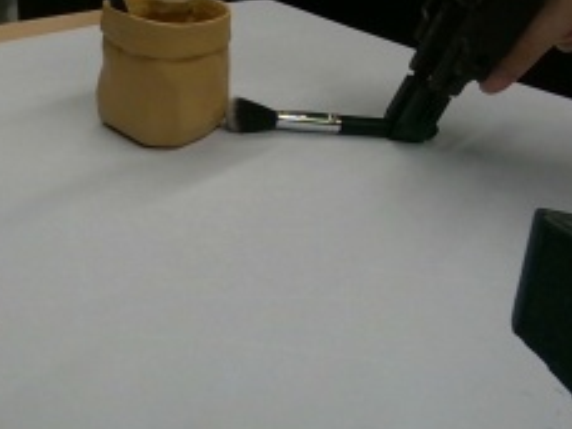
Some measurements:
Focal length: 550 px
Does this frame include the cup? Yep
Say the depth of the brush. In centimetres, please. Estimated at 37.9 cm.
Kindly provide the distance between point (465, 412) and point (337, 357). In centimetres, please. roughly 4.9 cm
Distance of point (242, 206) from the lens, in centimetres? The camera is 29.3 cm from point (242, 206).
